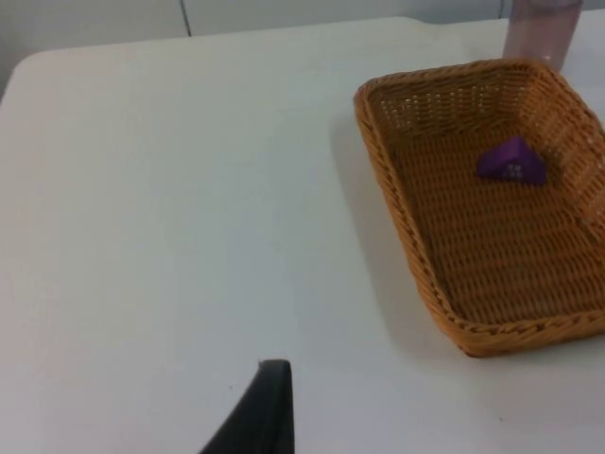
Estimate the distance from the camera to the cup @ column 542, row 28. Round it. 0.60 m
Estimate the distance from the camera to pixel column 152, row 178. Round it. 0.59 m
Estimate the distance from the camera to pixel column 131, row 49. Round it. 0.76 m
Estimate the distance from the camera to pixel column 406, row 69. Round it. 0.69 m
